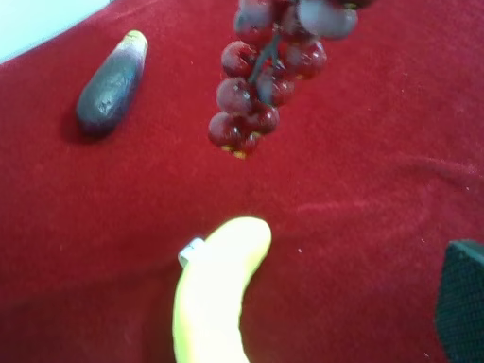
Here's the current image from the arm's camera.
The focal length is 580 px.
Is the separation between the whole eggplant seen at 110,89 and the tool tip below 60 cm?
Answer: Yes
